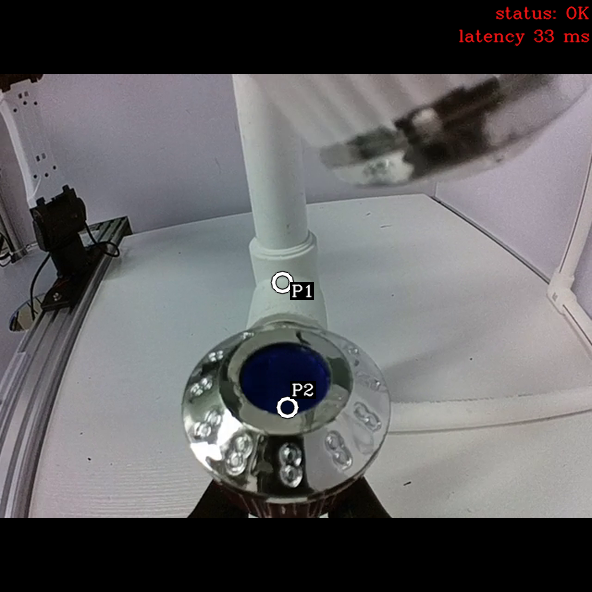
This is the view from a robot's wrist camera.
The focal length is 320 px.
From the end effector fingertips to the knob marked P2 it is 4 centimeters.
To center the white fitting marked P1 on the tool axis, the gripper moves 1 centimeter to the left and 3 centimeters up.
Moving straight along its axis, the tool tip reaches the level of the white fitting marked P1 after 8 centimeters.
